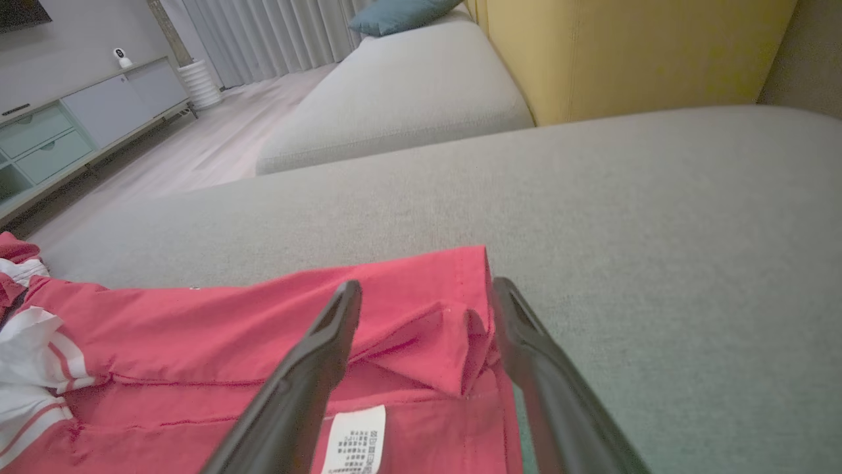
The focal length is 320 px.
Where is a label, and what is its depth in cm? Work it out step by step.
Pixel: (355, 440)
Opposite edges: (329, 437), (383, 441)
Size in the image = sqrt((383 - 329)**2 + (441 - 437)**2) = 54 px
Actual size ~ 2.5 cm
Distance = focal length * actual size / size in the image = 320 * 2.5 / 54 = 14.8 cm
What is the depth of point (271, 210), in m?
0.348
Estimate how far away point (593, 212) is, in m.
0.243
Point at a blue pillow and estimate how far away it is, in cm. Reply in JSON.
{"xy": [390, 17], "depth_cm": 137.8}
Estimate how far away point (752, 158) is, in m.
0.260
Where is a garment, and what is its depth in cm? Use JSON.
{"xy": [182, 346], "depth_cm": 21.4}
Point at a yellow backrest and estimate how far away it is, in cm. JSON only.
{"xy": [606, 58], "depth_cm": 43.3}
